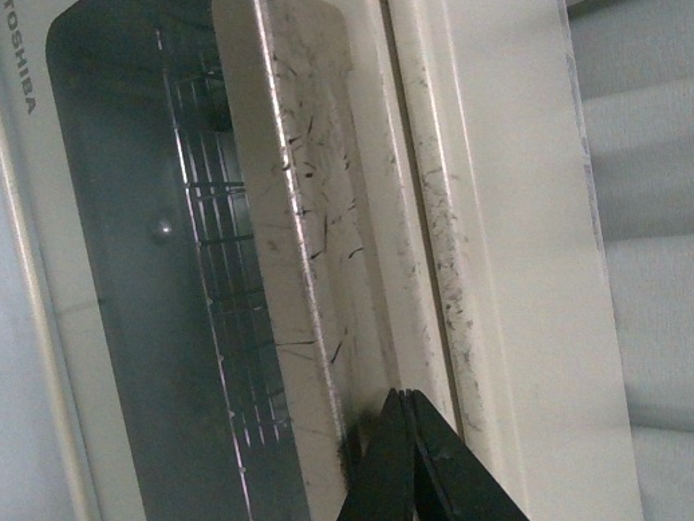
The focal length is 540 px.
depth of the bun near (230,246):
No bun in this image.
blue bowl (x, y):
Blue bowl not visible.
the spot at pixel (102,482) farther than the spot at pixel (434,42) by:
8.9 centimeters.
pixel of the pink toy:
Not found.
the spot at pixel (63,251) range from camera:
19.0 centimeters.
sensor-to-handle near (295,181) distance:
9.0 centimeters.
